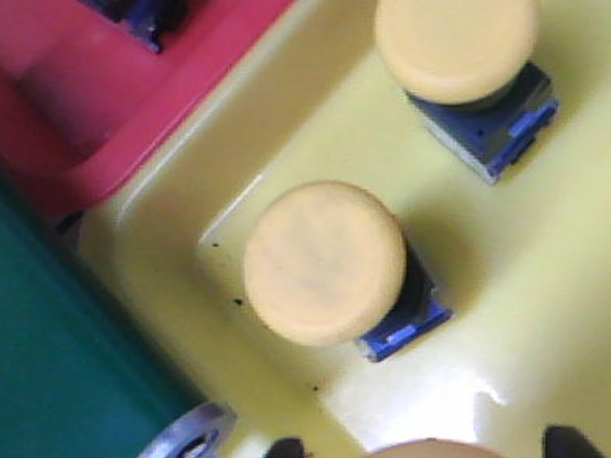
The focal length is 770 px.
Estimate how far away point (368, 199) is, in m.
0.175
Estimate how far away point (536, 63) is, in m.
0.250
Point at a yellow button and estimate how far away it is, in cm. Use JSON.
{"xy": [457, 13], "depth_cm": 17.6}
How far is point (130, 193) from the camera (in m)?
0.238
